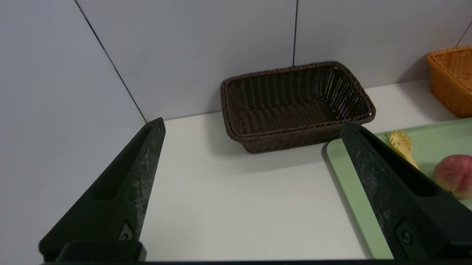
**Question:** Give me the width of the dark basket near (295,105), please.
(1) 11.8 cm
(2) 7.3 cm
(3) 19.1 cm
**Answer:** (3) 19.1 cm

**Question:** wondering how long the dark basket near (295,105) is
(1) 29.6 cm
(2) 18.4 cm
**Answer:** (1) 29.6 cm

